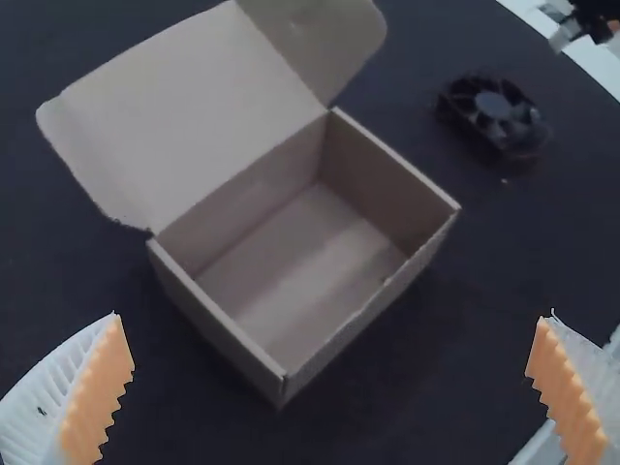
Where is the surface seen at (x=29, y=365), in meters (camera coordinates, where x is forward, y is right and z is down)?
(0.351, -0.244, 0.099)

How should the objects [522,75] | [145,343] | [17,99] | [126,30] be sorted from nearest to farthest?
[145,343]
[17,99]
[126,30]
[522,75]

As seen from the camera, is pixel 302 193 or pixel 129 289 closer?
pixel 129 289

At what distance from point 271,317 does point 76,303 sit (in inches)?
6.40

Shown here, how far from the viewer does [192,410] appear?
1.178 feet

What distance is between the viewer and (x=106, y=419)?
111 mm

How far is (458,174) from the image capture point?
1.636 feet

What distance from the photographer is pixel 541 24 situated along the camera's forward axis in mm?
695

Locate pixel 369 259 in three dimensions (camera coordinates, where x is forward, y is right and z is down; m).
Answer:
(0.440, 0.029, 0.014)

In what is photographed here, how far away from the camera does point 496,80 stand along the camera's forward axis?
0.539 meters

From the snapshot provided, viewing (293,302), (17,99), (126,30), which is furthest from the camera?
(126,30)

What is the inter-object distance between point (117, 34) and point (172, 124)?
30.6cm

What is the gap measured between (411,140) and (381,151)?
136 millimetres

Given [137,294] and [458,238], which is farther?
[458,238]

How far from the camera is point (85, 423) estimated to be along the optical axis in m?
0.099

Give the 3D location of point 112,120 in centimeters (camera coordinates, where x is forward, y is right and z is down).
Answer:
(32.4, -14.9, -8.2)

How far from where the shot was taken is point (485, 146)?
1.707 feet

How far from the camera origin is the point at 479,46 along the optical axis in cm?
61.1

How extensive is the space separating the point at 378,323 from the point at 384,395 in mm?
59

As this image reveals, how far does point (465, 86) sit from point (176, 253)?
0.347 meters

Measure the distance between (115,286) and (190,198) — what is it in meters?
0.120

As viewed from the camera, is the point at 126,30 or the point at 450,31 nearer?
the point at 126,30

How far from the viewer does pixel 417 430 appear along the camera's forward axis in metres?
0.373
